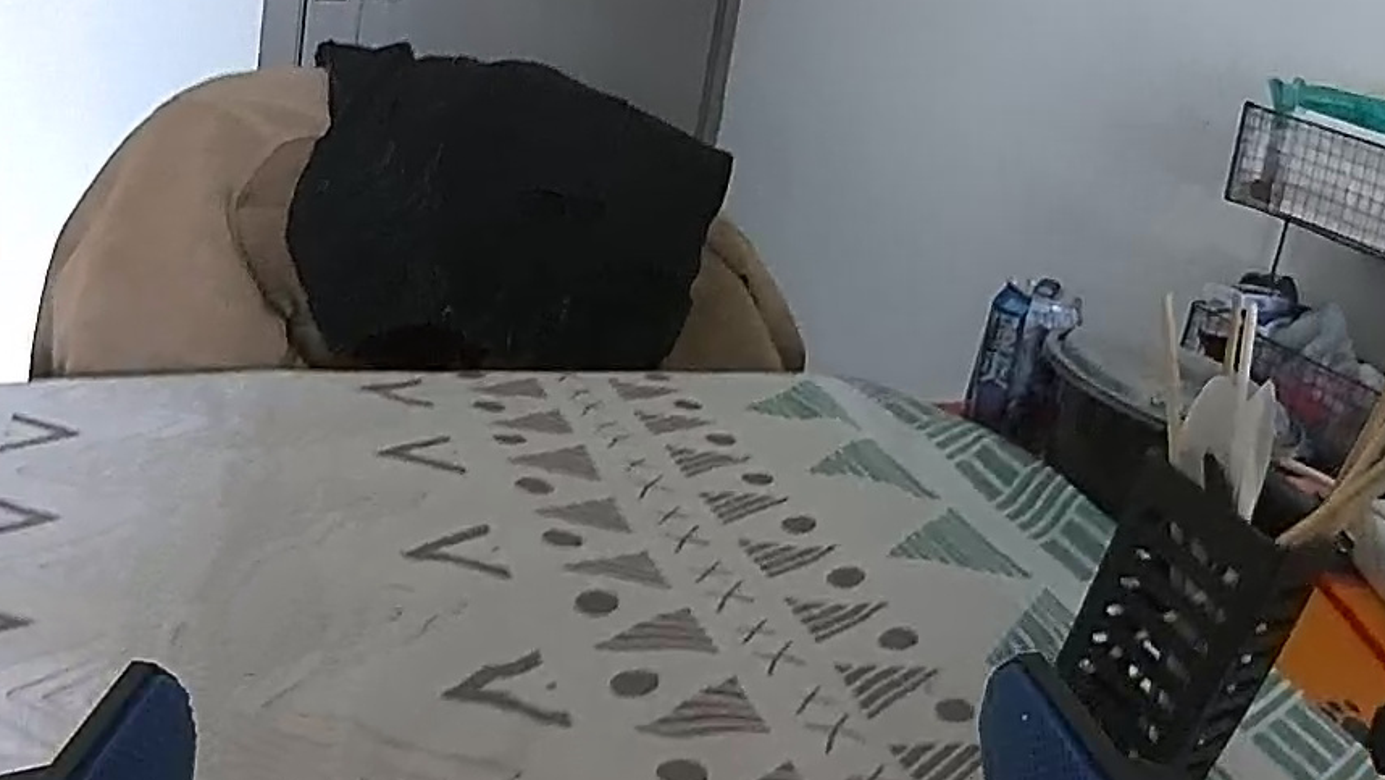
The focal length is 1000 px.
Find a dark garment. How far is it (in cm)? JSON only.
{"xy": [480, 212], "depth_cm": 62.9}
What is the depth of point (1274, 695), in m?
0.370
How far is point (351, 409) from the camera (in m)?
0.521
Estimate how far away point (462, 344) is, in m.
0.629
